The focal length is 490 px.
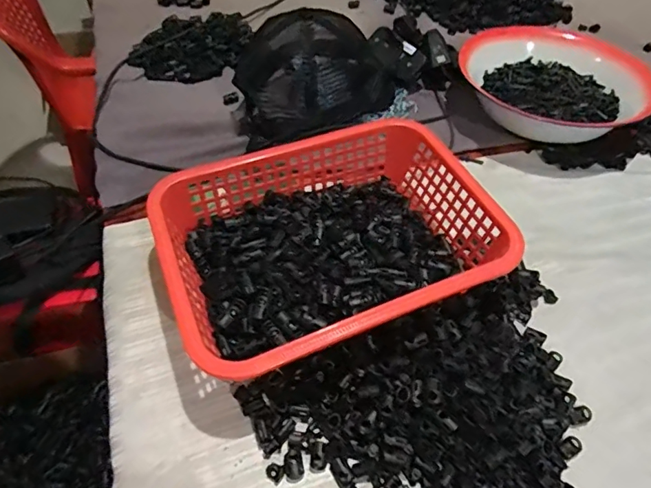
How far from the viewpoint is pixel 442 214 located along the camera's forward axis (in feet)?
1.681

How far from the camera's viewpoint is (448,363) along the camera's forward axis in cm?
39.7

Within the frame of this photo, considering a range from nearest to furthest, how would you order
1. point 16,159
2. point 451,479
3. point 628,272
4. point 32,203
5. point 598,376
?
point 451,479 < point 598,376 < point 628,272 < point 32,203 < point 16,159

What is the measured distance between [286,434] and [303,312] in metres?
0.100

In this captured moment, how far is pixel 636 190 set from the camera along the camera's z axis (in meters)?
0.604

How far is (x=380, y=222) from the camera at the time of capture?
0.497m

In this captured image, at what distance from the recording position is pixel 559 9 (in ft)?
2.847

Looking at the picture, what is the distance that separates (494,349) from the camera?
41.8cm

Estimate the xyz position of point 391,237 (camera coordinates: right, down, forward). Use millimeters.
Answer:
(66, -7, 485)

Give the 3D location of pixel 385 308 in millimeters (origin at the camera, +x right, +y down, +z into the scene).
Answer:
(47, 51, 382)

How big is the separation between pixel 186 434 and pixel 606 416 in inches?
14.17

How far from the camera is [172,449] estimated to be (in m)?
0.384

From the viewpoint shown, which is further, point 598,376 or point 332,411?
point 598,376

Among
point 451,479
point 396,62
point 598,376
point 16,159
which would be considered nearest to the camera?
point 451,479

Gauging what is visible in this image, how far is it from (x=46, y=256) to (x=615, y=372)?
2.401 ft

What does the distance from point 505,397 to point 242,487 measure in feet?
0.718

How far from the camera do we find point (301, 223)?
0.467 m

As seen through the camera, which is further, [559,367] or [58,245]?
[58,245]

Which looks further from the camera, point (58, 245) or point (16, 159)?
point (16, 159)

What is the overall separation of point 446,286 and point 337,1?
2.098ft

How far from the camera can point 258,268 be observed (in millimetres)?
422

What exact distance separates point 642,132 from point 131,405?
27.66 inches

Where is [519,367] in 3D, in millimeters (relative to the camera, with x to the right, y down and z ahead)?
(167, 106, 417)
